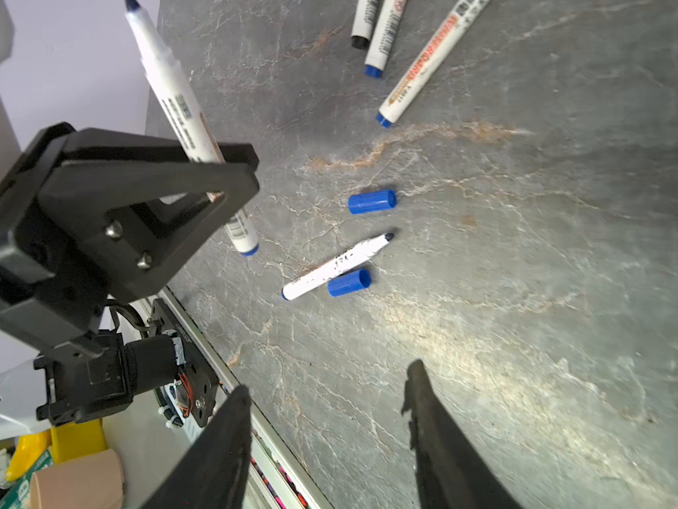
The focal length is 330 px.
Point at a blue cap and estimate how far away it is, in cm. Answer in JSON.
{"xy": [372, 200], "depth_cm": 23.2}
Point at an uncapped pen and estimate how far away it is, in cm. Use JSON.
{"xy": [169, 79], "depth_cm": 12.5}
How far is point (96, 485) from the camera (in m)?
0.593
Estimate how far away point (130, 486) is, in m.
0.610
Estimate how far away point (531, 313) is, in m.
0.177
